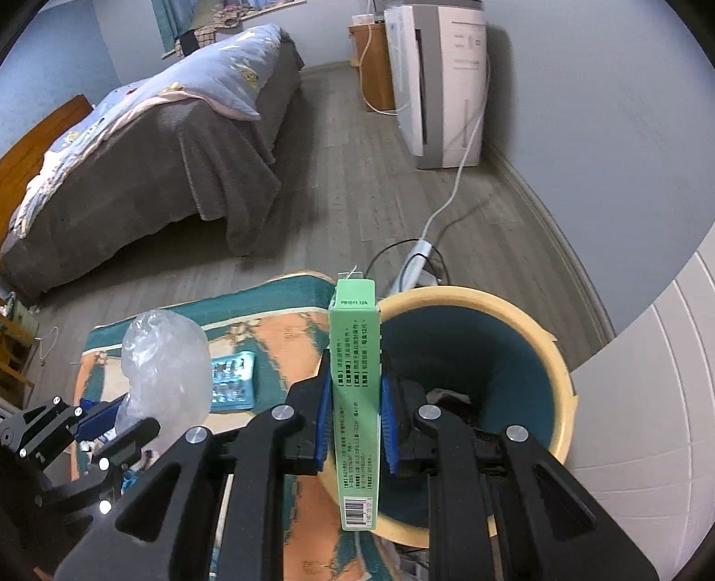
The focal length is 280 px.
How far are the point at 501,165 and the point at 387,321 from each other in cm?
77.8

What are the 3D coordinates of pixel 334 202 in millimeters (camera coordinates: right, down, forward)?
(-69, -269, 834)

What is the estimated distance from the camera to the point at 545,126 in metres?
0.493

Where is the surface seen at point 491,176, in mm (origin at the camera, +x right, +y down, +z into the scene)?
(450, -385, 822)

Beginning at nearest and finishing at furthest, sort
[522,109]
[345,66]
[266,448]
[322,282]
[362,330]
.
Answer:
[266,448] < [362,330] < [322,282] < [522,109] < [345,66]

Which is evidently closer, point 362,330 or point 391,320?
point 362,330

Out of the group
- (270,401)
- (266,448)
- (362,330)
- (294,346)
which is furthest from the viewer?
(294,346)

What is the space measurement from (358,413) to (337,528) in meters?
0.201

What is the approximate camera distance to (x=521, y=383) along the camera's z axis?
28.1 cm

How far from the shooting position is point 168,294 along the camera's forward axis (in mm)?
729

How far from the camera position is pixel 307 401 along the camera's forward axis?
8.5cm

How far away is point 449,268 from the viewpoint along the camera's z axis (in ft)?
2.084

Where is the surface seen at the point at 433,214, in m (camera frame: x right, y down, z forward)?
(0.209, -0.208, 0.742)

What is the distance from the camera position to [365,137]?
1.084 m

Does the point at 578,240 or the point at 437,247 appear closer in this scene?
the point at 578,240

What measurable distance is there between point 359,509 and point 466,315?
0.235 meters

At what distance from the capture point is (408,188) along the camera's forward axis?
0.829 metres

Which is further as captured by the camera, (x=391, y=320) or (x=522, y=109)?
(x=522, y=109)

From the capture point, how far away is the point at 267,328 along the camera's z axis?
32.8 cm

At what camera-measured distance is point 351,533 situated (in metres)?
0.196

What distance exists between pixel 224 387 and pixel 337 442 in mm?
240

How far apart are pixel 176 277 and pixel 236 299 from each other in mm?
582

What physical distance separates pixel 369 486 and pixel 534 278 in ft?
2.111
